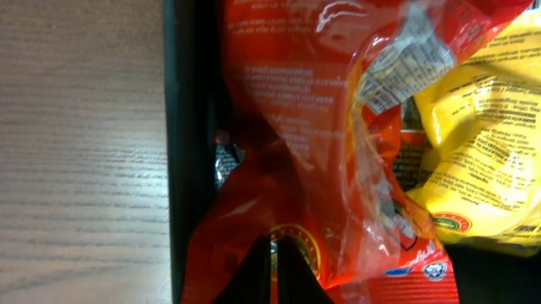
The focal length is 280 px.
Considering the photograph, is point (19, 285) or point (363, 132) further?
point (19, 285)

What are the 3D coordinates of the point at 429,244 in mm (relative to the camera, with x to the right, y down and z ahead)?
(63, 37, 109)

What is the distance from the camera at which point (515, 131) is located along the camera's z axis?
0.109m

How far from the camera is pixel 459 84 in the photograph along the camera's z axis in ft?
0.374

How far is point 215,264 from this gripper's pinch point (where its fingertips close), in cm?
2.0

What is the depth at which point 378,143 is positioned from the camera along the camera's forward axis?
0.372 ft

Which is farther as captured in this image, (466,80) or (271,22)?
(466,80)

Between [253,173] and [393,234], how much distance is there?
0.189ft

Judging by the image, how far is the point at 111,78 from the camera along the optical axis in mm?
130

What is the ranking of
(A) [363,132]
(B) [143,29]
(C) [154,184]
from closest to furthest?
(A) [363,132] < (B) [143,29] < (C) [154,184]

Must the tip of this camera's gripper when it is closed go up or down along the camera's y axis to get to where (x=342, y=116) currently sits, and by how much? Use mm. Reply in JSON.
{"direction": "up", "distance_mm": 45}

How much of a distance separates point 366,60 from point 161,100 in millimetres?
98

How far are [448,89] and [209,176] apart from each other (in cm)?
11.2

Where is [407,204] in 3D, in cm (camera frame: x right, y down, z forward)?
(5.7, 2.2, 11.5)

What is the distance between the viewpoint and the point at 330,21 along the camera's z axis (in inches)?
3.08

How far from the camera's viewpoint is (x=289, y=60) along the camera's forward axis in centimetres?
8.1

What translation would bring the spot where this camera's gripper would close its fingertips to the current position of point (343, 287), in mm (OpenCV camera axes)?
(28, 18, 9)

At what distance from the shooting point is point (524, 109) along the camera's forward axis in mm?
107

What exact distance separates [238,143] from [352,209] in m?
0.050

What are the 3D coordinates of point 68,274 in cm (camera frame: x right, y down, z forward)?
(-11.7, 7.0, 15.6)

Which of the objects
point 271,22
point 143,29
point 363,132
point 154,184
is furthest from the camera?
point 154,184

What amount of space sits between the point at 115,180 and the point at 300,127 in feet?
0.361

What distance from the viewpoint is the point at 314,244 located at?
0.092 metres

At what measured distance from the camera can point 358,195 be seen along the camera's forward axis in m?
0.094

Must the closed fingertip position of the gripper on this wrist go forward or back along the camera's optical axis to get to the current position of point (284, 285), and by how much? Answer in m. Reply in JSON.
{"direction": "back", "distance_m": 0.030}

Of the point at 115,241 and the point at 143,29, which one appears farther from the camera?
the point at 115,241

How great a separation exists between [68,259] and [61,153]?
63 millimetres
